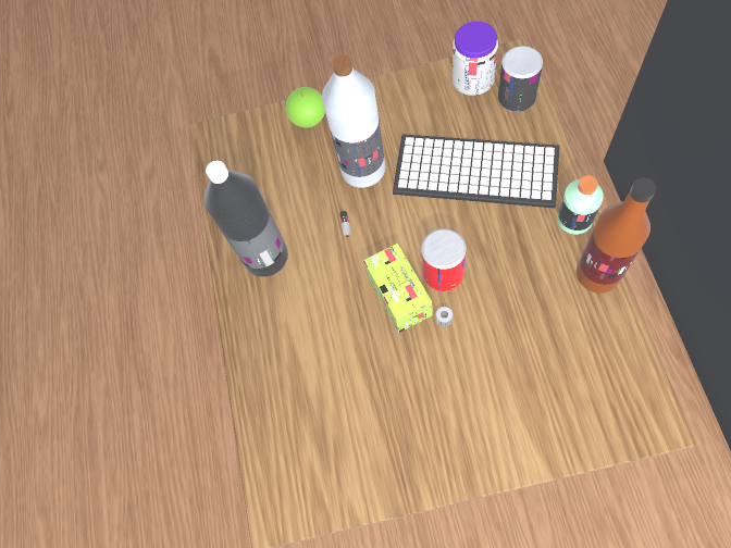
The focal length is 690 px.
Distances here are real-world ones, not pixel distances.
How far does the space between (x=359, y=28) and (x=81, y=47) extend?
993mm

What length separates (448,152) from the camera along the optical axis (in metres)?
1.32

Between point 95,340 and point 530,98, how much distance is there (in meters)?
1.37

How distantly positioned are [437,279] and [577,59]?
131.2 centimetres

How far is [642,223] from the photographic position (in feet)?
3.29

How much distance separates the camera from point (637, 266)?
1881 millimetres

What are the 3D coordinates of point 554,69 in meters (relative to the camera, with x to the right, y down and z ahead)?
(0.590, -0.641, 2.159)

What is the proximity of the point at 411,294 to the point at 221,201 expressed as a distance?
0.35 metres

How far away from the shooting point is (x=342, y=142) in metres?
1.20

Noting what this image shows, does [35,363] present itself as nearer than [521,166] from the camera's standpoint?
No

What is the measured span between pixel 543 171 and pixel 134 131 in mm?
1474

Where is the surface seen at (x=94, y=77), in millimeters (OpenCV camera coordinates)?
(-936, -677, 2345)

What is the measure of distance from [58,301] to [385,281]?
4.193ft

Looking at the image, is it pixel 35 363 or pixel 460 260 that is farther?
pixel 35 363

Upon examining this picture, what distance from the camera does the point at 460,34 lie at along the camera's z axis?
1293 millimetres

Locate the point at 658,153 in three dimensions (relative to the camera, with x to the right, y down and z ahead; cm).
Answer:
(70.1, -28.7, 165.7)

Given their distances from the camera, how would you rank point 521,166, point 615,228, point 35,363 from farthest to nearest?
point 35,363 > point 521,166 > point 615,228

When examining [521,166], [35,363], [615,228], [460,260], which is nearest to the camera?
[615,228]

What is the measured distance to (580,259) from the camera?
1.19m

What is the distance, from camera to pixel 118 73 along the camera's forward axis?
7.682ft

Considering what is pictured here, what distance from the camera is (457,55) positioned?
129.9cm

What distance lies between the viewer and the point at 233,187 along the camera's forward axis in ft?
3.40
